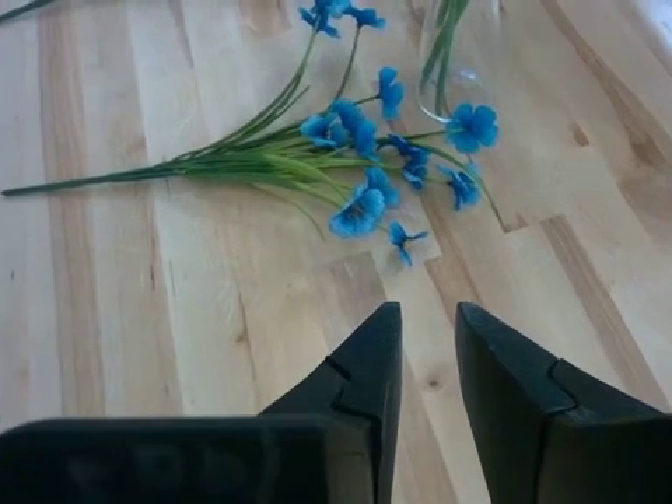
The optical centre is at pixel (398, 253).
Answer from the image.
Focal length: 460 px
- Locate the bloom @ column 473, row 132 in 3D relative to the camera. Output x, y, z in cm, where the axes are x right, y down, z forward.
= (5.6, -8.3, 32.4)
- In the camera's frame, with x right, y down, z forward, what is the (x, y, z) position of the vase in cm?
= (4.2, -14.2, 28.8)
